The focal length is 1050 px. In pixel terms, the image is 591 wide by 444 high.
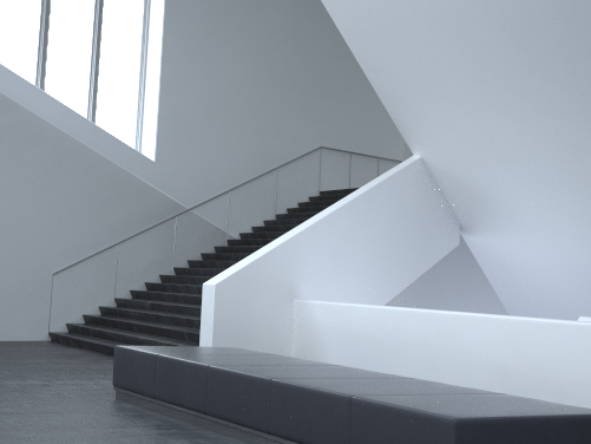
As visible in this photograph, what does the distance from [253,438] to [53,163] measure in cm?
1247

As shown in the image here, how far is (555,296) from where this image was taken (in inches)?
774

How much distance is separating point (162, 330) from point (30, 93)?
567 cm

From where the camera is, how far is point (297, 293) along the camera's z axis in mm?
15823

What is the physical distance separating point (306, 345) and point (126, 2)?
10.1 m

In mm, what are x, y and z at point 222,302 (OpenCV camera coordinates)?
(-1000, 1097, 14353)

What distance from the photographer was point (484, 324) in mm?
12055

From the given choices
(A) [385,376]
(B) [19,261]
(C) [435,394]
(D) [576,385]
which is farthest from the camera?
(B) [19,261]

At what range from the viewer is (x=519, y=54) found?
44.2ft

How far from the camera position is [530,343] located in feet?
37.4

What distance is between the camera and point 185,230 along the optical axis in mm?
22563

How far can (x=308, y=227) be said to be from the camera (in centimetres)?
1605

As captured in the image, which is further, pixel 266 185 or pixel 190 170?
pixel 266 185

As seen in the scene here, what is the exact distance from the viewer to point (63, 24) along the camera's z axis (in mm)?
20974

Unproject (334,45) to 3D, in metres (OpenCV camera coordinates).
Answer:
(0.98, -4.44, 26.15)

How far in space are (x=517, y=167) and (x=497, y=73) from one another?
2384 millimetres

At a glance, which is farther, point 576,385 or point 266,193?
point 266,193

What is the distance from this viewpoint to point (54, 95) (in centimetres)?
2084

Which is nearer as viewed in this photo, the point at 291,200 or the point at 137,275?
the point at 137,275

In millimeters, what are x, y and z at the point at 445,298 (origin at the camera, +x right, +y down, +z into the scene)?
(3728, 1882, 26406)

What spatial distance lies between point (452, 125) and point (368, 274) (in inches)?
111

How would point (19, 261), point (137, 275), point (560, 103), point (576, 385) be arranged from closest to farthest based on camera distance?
point (576, 385) → point (560, 103) → point (19, 261) → point (137, 275)

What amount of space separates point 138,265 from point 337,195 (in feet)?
17.1
